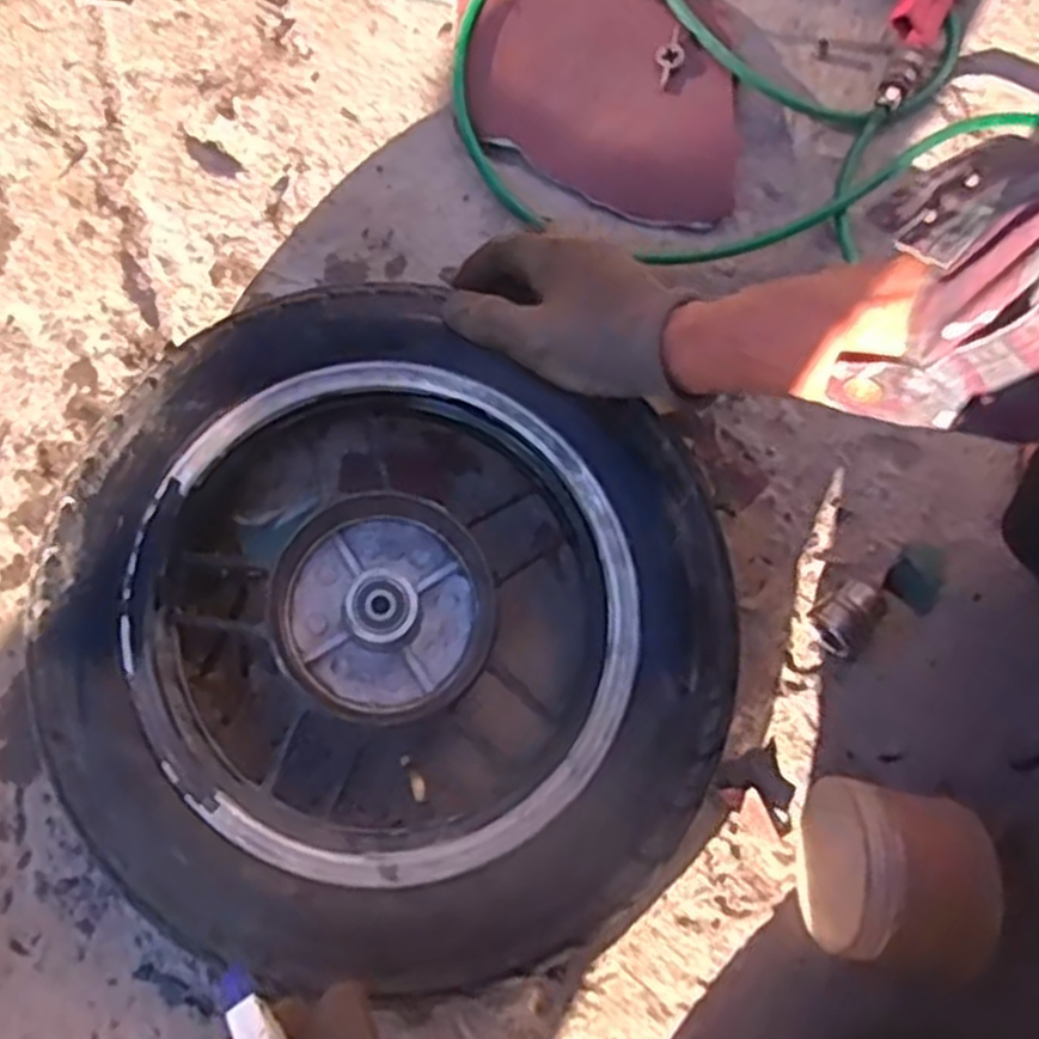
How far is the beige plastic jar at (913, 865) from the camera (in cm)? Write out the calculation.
Edges: (797, 877), (1002, 877)
Physical size ≈ 10.5 cm
Size in pixels = 1002 - 797 = 205 px
Focal length ≈ 950 px
Distance from the camera = focal length * physical size / size in pixels = 950 * 10.5 / 205 = 48.7 cm
